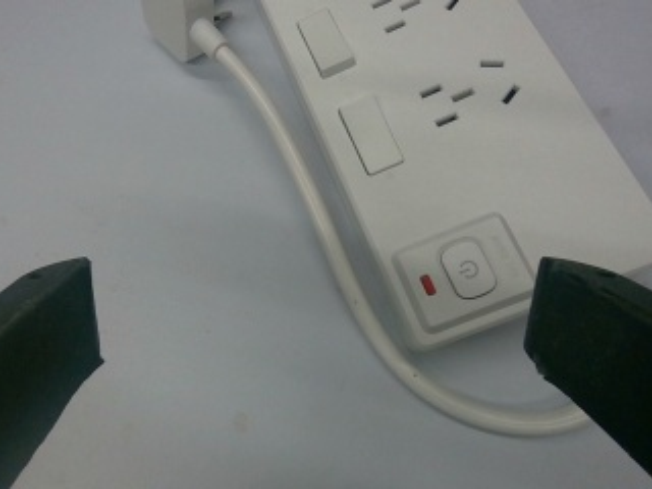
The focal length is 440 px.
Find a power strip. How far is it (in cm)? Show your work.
Position in the image: (471, 153)
Opposite edges: (341, 181), (571, 85)
Size in pixels = sqrt((571 - 341)^2 + (181 - 85)^2) = 249 px
Actual size ≈ 8.4 cm
Distance = focal length * actual size / size in pixels = 440 * 8.4 / 249 = 14.8 cm
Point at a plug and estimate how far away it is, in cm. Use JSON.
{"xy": [176, 27], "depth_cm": 19.4}
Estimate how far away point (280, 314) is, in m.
0.177
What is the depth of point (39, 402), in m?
0.073
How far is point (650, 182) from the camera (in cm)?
16.0
